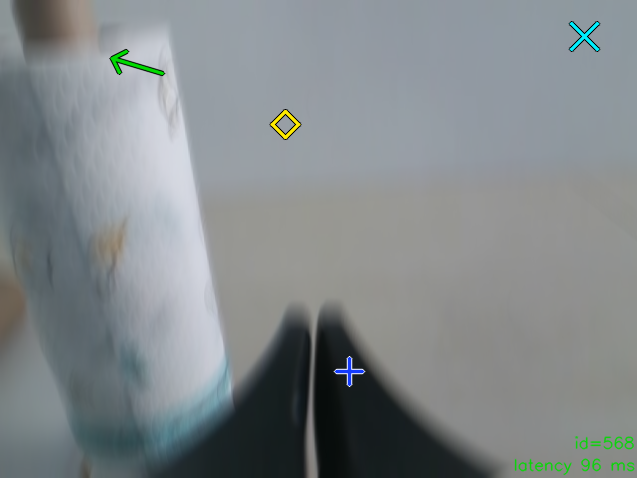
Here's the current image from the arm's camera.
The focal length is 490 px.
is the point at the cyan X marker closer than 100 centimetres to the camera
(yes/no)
Yes
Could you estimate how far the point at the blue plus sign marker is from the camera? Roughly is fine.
9 centimetres.
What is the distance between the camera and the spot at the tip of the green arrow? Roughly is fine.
About 13 centimetres from the camera.
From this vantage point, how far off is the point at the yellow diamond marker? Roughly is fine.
Roughly 65 centimetres from the viewpoint.
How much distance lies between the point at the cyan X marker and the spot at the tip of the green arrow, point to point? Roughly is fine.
Around 63 centimetres.
